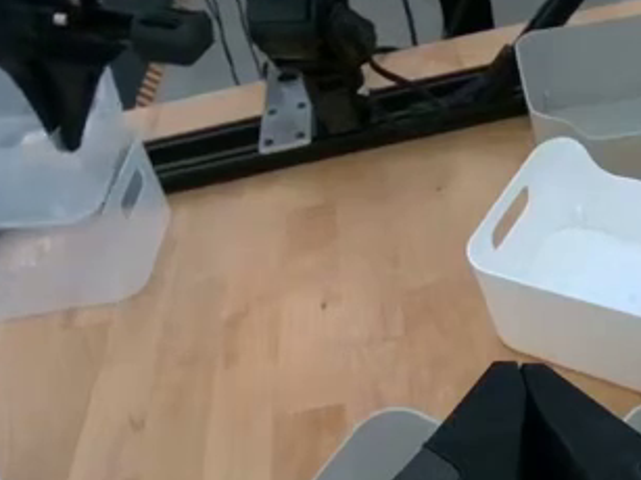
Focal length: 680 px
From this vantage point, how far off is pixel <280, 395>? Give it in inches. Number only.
18.5

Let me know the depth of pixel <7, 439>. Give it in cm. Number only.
52.1

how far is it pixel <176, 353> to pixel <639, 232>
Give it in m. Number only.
0.352

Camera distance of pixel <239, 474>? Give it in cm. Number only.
43.4

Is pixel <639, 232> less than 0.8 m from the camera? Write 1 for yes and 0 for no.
1

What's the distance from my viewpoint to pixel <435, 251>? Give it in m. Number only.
0.526

